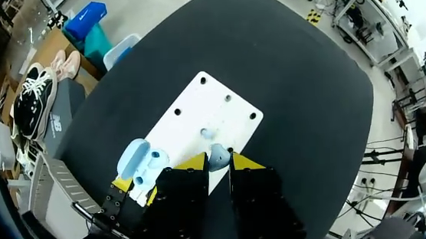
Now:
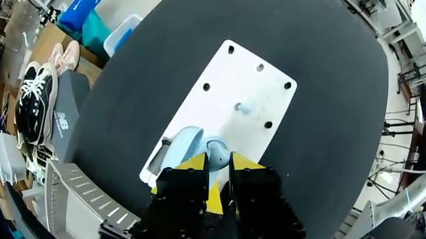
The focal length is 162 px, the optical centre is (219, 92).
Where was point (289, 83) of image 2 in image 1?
[254, 114]
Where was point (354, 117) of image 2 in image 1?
[327, 148]
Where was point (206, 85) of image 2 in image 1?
[177, 110]
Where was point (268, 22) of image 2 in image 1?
[243, 55]
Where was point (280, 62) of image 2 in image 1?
[249, 94]
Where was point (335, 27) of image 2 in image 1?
[315, 60]
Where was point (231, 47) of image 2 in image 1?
[203, 78]
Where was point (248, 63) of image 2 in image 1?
[217, 93]
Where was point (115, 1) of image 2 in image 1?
[120, 16]
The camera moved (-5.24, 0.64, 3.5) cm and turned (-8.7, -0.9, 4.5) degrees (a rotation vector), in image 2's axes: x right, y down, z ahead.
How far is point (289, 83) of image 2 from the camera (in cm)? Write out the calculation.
Same point in image 1: (254, 114)
Lens distortion: too large to triangulate
Depth by eye ≈ 27.3 cm
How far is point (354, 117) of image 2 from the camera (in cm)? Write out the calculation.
Same point in image 1: (327, 148)
Lens distortion: too large to triangulate
Depth by eye ≈ 28.8 cm
